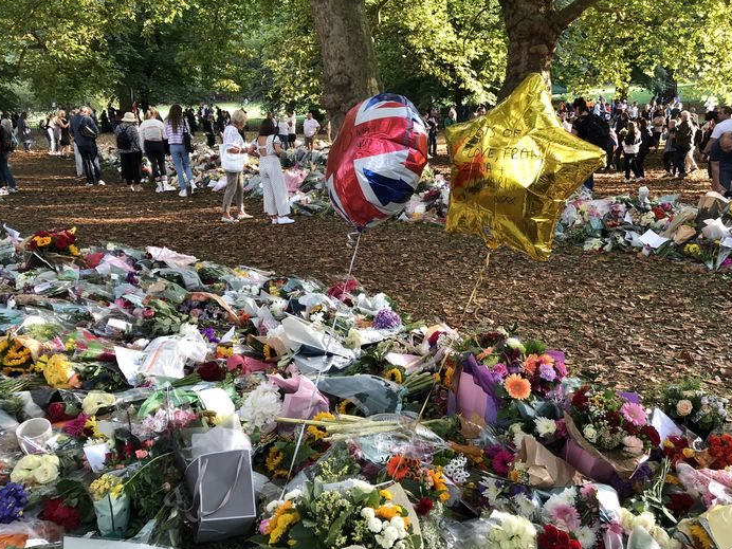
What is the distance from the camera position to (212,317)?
16.6 ft

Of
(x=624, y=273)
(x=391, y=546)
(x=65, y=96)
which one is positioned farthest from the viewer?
(x=65, y=96)

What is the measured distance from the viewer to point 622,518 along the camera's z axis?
2.60 meters

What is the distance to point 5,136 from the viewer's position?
458 inches

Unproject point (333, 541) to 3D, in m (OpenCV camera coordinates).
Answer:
(-0.12, 0.99, 2.16)

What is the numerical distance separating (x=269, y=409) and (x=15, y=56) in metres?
31.8

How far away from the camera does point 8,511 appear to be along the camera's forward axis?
2659 millimetres

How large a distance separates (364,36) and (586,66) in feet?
48.4

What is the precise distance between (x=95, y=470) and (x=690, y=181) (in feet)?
45.4

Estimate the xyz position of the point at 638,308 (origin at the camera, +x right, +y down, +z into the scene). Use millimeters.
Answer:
(2718, 338, 5818)

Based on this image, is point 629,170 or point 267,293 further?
point 629,170

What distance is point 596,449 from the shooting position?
290 cm

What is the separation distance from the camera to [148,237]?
8817 mm

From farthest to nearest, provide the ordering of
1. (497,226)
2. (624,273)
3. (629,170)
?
(629,170), (624,273), (497,226)

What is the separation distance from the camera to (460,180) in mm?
3644

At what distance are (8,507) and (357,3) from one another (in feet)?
25.9

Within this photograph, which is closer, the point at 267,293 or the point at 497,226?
the point at 497,226

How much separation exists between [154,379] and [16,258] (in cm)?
357

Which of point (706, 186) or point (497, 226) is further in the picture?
point (706, 186)

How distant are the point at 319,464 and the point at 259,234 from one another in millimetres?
6372

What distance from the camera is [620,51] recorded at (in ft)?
50.5

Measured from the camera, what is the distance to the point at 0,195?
12112 millimetres

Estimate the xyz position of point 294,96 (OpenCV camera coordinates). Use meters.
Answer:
(-2.78, -6.92, 22.86)
